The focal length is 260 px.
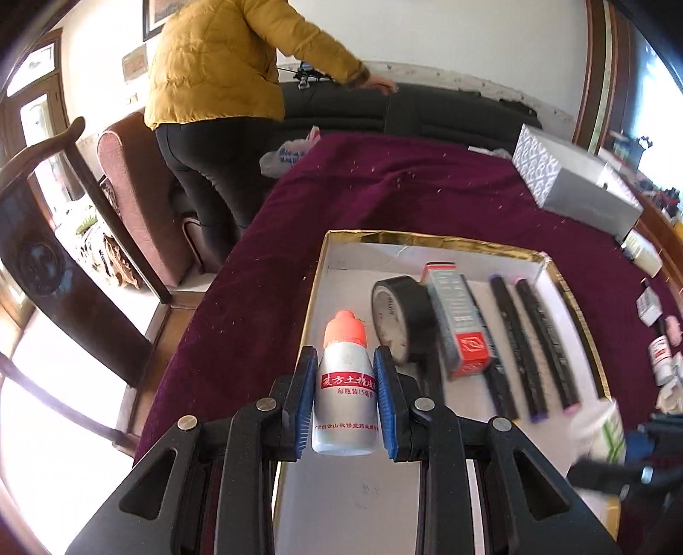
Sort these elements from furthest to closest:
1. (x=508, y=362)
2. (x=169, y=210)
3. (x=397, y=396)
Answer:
1. (x=169, y=210)
2. (x=508, y=362)
3. (x=397, y=396)

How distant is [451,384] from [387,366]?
0.309 feet

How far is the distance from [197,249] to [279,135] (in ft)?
2.418

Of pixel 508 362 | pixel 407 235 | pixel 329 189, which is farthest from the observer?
pixel 329 189

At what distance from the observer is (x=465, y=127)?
42.81 inches

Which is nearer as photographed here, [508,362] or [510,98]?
[508,362]

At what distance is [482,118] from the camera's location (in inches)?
41.39

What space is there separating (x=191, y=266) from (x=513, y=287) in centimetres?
143.0

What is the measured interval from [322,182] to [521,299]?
293 millimetres

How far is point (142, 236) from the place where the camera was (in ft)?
3.047

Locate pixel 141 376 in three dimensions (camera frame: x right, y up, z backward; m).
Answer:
(-0.434, -0.190, -0.417)

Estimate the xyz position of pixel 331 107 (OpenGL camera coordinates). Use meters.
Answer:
(-0.058, 0.929, -1.113)

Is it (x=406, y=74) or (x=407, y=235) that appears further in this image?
(x=406, y=74)

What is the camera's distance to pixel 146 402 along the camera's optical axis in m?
0.388

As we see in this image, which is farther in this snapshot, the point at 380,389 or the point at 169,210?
the point at 169,210

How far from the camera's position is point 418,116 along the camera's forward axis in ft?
3.588

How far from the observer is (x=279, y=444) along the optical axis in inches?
2.57

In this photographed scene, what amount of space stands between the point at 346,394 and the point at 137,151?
3.782 feet

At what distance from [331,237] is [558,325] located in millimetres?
229

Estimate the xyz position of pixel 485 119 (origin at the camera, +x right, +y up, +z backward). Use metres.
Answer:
(0.784, 0.925, -1.048)

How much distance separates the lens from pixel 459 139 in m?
1.126

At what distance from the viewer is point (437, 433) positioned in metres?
0.063

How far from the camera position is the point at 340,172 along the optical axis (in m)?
0.381
